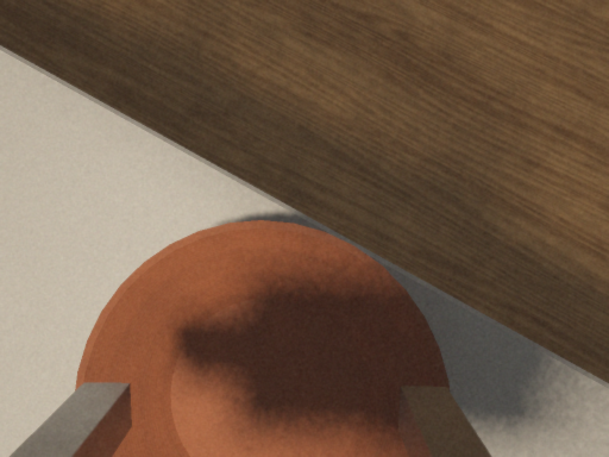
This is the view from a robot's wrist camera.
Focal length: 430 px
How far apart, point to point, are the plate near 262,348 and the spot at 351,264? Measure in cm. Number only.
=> 5.2
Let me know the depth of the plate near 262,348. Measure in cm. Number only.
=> 17.9
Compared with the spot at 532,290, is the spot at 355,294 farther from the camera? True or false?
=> false
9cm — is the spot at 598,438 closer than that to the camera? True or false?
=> false
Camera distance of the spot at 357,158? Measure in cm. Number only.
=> 89.7
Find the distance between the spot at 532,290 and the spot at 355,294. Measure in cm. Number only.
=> 82.0
